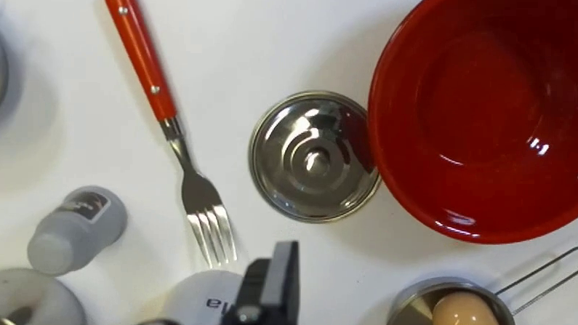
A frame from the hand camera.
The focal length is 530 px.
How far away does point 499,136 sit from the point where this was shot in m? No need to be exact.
0.36 metres
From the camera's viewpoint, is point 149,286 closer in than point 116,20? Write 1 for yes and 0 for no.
0
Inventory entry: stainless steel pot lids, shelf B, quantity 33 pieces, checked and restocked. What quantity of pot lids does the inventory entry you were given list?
33 pieces
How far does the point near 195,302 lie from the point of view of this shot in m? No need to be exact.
0.35 metres
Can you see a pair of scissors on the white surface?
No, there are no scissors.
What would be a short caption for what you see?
Kitchen items on a white surface
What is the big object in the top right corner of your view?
A red bowl.
